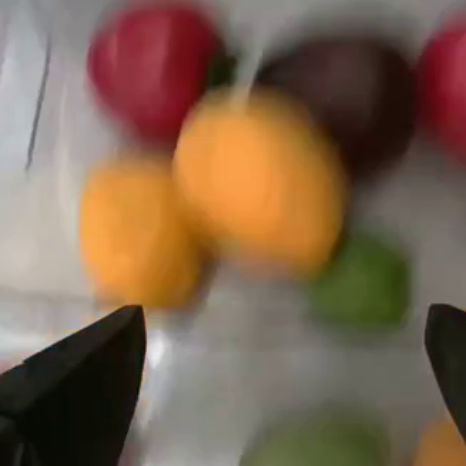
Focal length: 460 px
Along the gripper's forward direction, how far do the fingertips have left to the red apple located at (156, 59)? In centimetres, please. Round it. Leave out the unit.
11

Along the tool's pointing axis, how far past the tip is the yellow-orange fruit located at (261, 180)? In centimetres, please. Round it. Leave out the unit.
7

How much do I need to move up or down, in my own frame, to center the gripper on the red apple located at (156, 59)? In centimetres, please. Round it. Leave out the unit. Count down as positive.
-6

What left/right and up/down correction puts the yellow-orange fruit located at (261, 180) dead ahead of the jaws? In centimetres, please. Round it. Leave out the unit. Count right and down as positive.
(+0, -2)

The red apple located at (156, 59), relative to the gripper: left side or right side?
left

